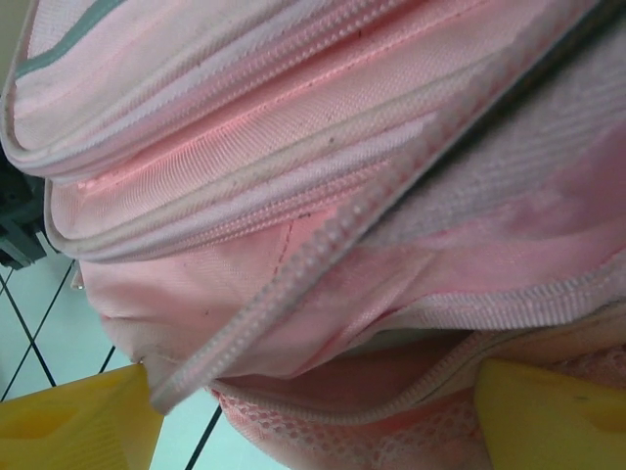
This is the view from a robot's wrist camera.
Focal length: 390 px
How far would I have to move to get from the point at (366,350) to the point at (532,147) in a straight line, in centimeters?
The distance is about 6.6 cm.

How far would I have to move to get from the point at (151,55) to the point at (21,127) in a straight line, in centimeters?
The distance is about 7.2 cm.

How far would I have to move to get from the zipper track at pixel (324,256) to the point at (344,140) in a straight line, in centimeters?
The distance is about 2.5 cm.

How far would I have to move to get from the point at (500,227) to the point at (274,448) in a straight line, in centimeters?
The distance is about 8.7 cm.

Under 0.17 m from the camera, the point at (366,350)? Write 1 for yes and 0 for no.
1

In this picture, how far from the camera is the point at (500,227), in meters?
The depth is 0.079 m.

